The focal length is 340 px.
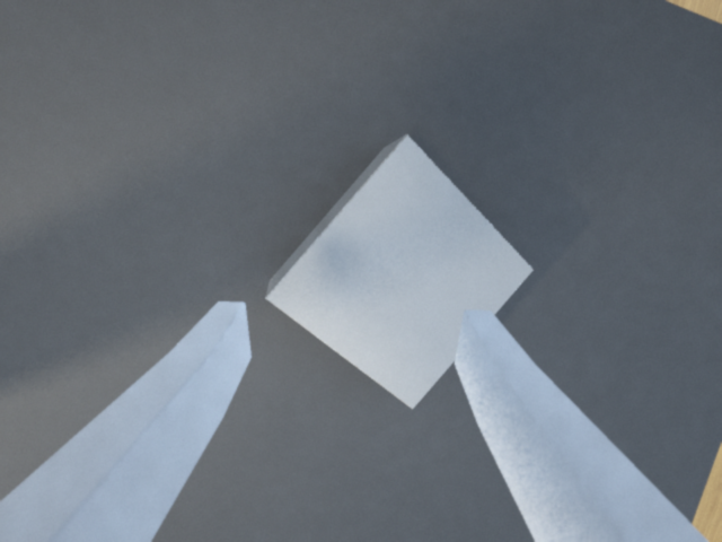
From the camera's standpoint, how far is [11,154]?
0.200 metres

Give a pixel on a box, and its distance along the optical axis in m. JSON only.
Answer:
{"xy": [398, 272], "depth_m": 0.210}

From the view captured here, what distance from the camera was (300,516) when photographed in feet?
0.935

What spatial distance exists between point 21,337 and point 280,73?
236 mm

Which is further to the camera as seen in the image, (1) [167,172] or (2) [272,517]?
(2) [272,517]

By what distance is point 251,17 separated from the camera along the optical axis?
0.695 feet

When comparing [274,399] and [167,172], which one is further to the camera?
[274,399]

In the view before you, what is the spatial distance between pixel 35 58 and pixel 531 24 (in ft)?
1.046

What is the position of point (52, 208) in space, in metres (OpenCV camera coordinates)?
(-0.188, -0.038, 0.209)

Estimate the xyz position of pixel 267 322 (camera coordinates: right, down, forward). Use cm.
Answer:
(-6.8, 3.7, 24.9)

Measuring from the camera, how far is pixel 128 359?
23.4cm

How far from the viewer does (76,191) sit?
21.0 centimetres

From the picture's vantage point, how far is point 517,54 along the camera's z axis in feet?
0.822

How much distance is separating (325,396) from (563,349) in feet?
0.710

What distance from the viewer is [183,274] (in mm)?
231

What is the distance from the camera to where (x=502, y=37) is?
246 mm

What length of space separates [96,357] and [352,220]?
0.196m

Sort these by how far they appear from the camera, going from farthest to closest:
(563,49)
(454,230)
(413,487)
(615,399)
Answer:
(615,399) → (413,487) → (563,49) → (454,230)
